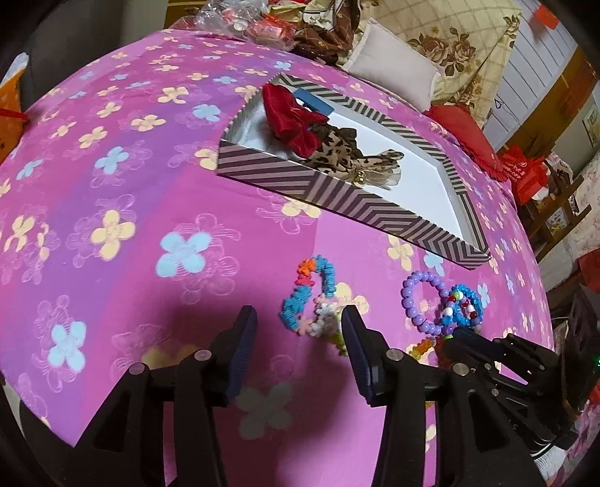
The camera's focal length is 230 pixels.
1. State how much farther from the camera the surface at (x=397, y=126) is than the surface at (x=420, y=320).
0.148 m.
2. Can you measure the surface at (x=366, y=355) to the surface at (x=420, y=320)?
0.123 m.
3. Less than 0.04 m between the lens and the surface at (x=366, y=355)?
No.
